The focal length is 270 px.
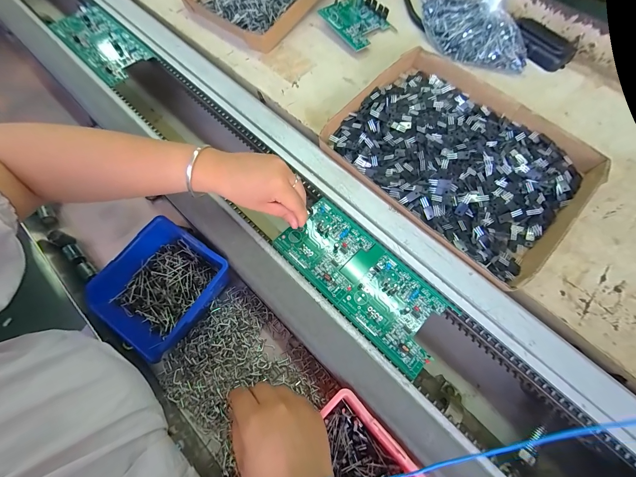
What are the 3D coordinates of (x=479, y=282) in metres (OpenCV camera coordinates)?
(0.186, 0.051, 0.315)

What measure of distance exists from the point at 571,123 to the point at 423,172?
0.269 metres

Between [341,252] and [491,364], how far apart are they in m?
0.266

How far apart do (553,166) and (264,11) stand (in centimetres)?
52.2

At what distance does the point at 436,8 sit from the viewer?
0.443m

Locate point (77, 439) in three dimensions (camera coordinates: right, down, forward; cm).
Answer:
(-16.2, 13.5, 18.5)

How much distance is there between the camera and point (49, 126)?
0.858ft

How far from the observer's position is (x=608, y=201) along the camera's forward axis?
36.6cm

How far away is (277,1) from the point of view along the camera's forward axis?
1.591 feet

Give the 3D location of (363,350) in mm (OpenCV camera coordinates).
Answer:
(48, 117, 286)

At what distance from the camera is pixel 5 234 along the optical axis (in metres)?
0.220

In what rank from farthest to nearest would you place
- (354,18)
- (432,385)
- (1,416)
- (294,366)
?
(354,18), (432,385), (294,366), (1,416)

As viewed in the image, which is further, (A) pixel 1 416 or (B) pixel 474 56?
(B) pixel 474 56

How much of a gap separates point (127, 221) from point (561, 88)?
702 mm

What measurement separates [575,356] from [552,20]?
1.680 ft

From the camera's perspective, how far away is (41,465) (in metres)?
0.164

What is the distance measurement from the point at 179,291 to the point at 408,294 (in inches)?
11.04

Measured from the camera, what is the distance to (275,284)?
1.018 feet

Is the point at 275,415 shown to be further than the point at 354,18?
No

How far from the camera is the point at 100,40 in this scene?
0.499 m

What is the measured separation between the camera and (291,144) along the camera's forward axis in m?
0.391

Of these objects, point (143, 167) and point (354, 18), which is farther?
point (354, 18)

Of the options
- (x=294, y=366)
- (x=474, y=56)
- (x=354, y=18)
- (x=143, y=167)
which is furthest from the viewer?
(x=354, y=18)
